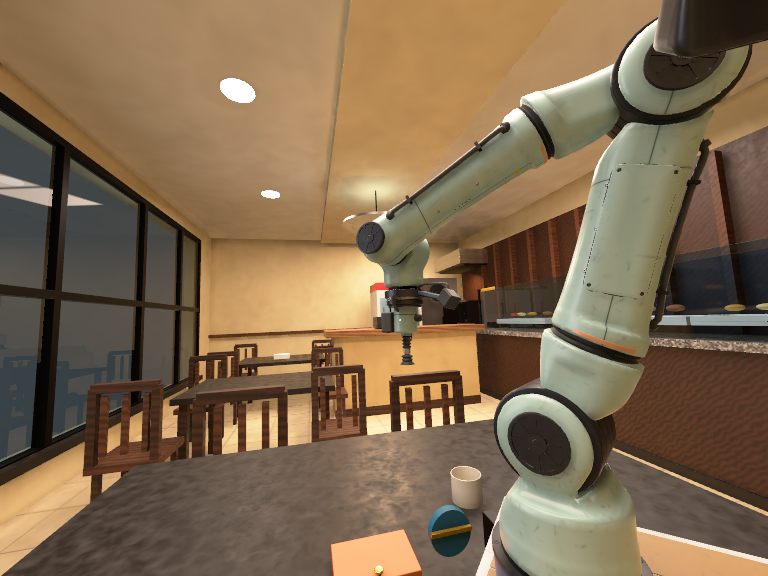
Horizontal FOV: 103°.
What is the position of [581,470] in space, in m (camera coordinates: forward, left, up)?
(0.328, -0.212, -0.196)

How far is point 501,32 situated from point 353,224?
2558 millimetres

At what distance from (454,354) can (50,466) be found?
14.238 ft

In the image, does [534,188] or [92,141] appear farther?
[534,188]

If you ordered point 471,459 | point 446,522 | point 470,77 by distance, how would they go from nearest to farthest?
point 446,522 → point 471,459 → point 470,77

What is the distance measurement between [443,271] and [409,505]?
639.4 centimetres

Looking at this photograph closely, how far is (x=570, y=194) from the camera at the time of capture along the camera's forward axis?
4.564 m

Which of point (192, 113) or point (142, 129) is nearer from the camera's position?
point (192, 113)

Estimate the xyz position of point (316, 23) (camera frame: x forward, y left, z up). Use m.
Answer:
(1.969, 0.435, 1.705)

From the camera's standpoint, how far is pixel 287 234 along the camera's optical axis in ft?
21.818

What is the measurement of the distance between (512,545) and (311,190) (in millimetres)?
4620

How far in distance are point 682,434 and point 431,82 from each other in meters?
3.341

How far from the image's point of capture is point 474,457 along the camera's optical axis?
118.7 centimetres

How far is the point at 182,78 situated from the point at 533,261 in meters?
4.834

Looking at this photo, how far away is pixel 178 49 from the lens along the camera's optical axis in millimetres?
2113

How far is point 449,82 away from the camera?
2328mm

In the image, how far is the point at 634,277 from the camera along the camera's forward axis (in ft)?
1.059

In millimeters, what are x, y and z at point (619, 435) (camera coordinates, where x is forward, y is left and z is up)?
(2869, -2212, -1385)

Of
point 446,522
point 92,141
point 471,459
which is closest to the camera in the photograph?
point 446,522

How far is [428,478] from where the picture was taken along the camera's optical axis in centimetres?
104.7

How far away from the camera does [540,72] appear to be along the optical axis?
8.026ft

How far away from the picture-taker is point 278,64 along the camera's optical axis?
2269mm

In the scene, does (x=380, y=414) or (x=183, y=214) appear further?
(x=183, y=214)
